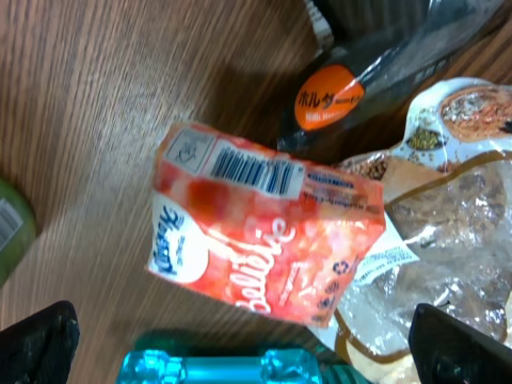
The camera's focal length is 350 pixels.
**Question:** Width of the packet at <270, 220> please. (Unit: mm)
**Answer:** 66 millimetres

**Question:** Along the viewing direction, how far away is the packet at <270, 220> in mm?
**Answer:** 100 millimetres

